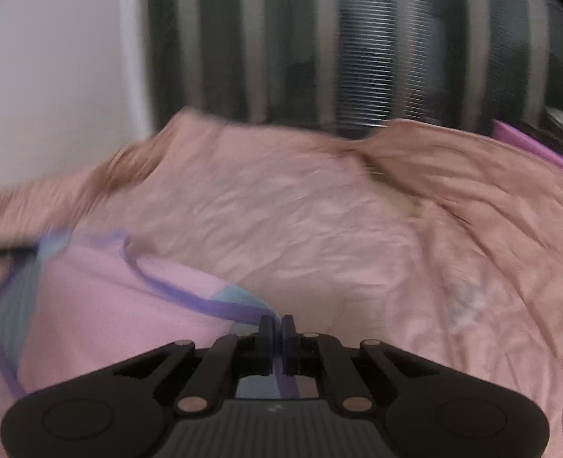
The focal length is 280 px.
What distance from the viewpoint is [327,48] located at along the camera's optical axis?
1.325 ft

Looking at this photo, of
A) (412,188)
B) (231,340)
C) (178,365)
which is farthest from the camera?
(412,188)

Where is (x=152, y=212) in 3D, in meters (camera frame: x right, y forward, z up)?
(-0.173, 0.351, 0.026)

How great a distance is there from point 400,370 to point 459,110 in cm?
52.6

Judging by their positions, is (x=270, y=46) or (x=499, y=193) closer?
(x=499, y=193)

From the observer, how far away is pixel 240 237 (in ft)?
0.960

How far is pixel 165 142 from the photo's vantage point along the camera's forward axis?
1.562 ft

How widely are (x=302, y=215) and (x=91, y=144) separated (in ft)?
1.862

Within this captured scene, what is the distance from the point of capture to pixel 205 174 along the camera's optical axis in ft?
1.450

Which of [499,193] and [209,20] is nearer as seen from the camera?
[499,193]

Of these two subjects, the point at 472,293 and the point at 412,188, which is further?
the point at 412,188

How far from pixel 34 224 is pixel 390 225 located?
557mm

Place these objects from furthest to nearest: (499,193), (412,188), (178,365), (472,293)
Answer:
(412,188), (499,193), (472,293), (178,365)

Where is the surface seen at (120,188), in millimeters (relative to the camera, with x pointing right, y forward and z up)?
(-284, 439, 77)

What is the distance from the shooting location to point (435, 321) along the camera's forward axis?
0.183 m

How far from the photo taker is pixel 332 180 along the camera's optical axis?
40.0 centimetres

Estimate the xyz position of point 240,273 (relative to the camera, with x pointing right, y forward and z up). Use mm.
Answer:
(-36, 245, -39)

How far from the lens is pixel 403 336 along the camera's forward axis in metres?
0.179

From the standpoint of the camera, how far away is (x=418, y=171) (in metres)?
0.326

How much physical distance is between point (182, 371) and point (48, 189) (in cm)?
57.3

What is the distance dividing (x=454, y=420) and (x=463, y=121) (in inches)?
20.85

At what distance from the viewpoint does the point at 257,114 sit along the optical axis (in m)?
0.521

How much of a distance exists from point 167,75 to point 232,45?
0.203m
